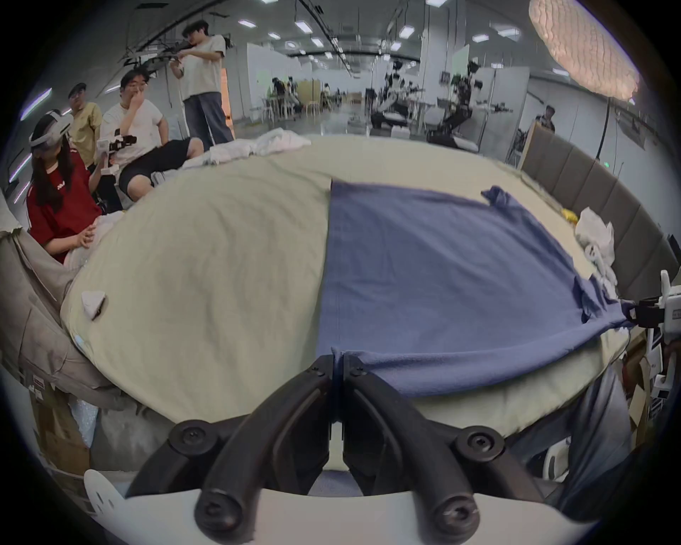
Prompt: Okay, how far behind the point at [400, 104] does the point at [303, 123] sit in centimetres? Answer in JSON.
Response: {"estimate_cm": 78.8}

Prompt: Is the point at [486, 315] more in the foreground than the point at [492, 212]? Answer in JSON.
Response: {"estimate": true}

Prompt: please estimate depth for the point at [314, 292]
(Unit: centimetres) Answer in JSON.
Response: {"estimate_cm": 24.4}

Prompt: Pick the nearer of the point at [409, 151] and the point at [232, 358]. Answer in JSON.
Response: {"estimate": "point at [232, 358]"}

